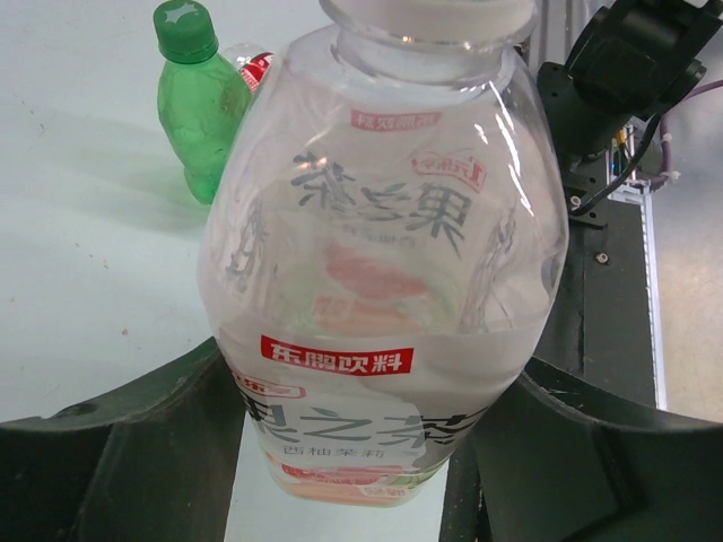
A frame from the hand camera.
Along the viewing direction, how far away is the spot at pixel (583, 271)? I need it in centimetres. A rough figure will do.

38cm

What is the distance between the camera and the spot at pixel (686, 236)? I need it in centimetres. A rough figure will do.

40cm

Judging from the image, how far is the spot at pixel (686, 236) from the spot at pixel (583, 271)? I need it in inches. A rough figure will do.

5in

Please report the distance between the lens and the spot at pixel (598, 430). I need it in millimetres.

64mm

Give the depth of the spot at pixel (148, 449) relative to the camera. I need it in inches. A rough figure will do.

3in

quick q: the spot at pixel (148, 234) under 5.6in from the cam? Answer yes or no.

No

